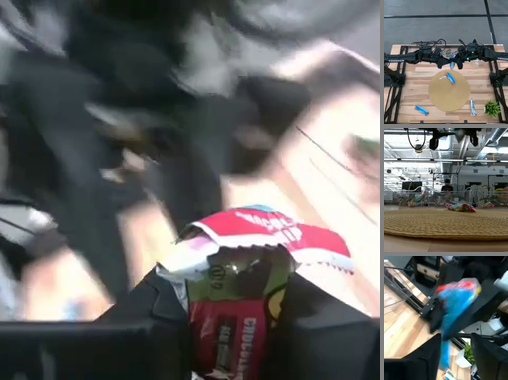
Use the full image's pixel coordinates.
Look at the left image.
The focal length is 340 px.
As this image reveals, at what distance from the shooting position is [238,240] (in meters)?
0.067

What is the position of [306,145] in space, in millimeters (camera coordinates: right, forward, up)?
(188, 563, 71)

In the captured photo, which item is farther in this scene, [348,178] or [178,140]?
[348,178]

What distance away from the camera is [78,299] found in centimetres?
56.3

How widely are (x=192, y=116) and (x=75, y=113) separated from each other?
0.162ft

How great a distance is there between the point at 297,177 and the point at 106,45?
1.444 feet

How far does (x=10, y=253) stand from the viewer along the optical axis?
0.655 m

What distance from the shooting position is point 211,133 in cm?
14.3

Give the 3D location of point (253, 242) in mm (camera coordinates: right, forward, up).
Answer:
(12, 67, -10)

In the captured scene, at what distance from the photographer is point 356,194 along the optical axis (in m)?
0.463

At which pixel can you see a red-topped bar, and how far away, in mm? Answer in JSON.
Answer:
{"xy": [247, 277], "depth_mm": 67}

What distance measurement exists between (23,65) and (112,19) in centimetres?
4.6

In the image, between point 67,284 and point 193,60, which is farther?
point 67,284

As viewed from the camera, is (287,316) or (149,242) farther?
(149,242)

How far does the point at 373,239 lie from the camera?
415mm

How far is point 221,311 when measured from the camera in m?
0.068

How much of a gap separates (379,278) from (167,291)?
38.6cm

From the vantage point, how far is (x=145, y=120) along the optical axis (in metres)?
0.153
